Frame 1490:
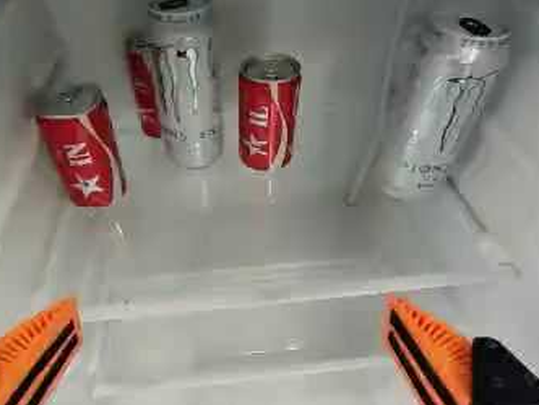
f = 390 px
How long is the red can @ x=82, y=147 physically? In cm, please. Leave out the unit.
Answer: 10.9
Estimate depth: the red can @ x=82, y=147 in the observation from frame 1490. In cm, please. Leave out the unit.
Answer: 32.2
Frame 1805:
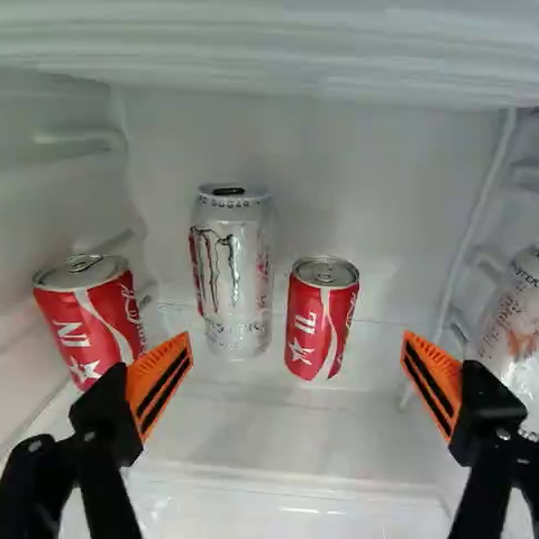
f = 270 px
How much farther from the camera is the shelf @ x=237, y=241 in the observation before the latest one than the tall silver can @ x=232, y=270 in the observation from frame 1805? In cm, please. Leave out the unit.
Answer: 34.6
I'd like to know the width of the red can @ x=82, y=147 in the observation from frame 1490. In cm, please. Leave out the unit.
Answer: 5.6
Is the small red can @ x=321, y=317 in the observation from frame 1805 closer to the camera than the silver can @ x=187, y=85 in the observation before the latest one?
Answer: Yes
